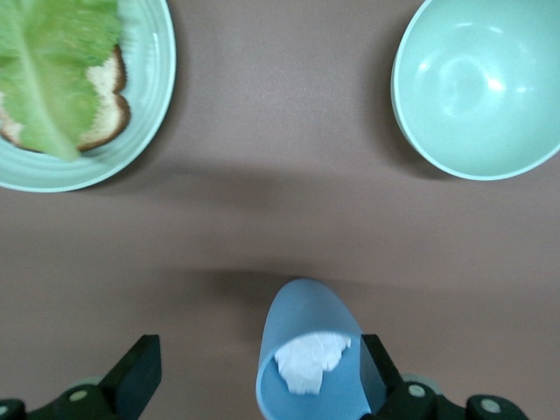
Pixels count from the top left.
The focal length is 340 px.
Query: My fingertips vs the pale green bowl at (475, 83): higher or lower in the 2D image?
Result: lower
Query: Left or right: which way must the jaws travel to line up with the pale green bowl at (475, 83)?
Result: right
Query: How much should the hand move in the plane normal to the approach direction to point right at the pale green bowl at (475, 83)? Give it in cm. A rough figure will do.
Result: right by 16 centimetres, then up by 15 centimetres
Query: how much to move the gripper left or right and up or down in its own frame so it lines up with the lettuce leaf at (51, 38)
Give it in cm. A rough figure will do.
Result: left by 14 centimetres, then up by 17 centimetres
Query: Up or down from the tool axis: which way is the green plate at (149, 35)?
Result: up
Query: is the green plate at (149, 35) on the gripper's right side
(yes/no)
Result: no
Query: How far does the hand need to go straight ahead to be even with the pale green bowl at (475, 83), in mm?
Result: 108 millimetres
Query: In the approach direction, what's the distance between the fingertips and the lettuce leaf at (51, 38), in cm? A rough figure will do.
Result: 7 centimetres
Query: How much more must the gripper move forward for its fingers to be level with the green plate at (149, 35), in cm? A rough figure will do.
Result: 9 centimetres
